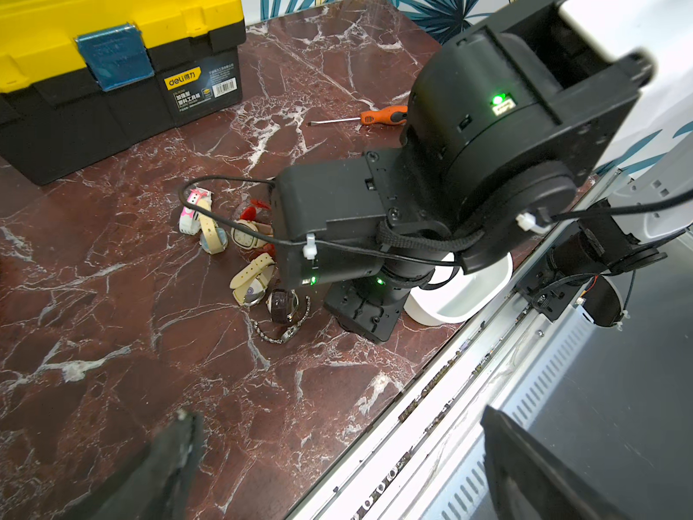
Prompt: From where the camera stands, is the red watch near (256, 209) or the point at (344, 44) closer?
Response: The red watch near (256, 209).

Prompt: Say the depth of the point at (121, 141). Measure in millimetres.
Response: Approx. 423 millimetres.

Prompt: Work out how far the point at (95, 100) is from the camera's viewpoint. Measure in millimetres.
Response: Approx. 360 millimetres.

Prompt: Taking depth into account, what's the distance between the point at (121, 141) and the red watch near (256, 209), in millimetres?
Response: Approx. 220 millimetres.

